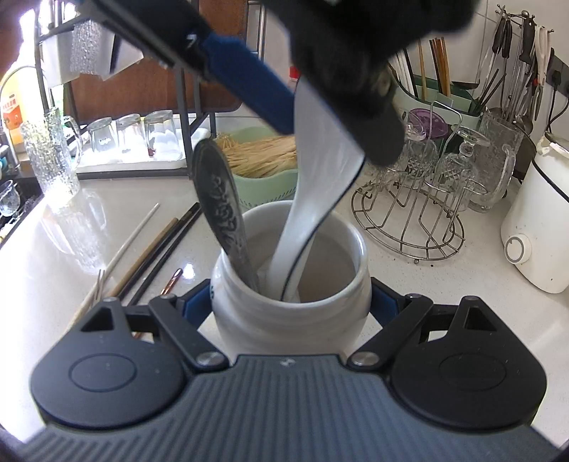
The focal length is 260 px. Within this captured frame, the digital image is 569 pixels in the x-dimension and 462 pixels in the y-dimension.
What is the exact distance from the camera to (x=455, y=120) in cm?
35.0

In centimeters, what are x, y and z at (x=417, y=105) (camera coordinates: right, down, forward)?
(20.2, -17.6, 34.7)

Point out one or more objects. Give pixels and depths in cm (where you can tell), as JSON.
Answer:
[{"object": "dark patterned metal spoon", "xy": [217, 199]}, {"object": "white ceramic jar", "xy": [285, 320], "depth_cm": 8.4}]

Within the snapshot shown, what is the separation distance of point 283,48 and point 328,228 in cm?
42.8

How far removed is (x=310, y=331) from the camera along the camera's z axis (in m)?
0.084

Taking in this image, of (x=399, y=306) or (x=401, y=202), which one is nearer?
(x=399, y=306)

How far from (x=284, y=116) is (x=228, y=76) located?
0.032m

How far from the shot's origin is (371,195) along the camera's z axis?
1.220ft

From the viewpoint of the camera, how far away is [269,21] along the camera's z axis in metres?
0.367

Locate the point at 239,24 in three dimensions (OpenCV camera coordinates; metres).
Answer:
(-0.078, -0.318, 0.340)

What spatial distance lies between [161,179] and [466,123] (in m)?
0.518

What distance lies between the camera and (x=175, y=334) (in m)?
0.064

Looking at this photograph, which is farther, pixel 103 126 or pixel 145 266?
pixel 103 126

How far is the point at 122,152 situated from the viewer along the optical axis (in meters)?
0.423

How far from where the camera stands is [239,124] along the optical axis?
512 millimetres

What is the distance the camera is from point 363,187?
0.390 m

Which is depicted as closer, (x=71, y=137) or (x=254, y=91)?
(x=254, y=91)

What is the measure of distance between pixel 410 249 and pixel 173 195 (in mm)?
331
